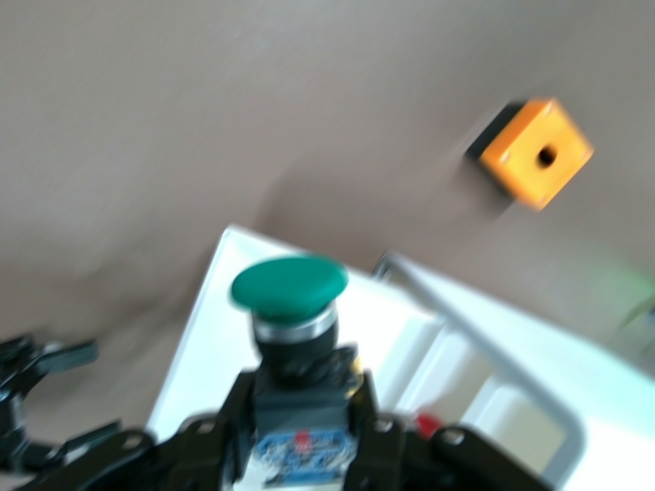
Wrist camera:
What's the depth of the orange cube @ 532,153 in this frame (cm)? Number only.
38
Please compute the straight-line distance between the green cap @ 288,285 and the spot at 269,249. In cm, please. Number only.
20
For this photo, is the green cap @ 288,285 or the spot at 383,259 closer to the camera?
green cap @ 288,285
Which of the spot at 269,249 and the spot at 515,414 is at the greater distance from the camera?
spot at 269,249
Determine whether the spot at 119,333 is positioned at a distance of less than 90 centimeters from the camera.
yep
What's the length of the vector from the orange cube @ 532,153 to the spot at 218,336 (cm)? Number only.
34
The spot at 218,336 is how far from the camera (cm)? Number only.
34
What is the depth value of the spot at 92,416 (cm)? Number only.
45
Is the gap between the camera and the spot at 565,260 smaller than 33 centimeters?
nope
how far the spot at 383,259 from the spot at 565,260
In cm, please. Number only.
25
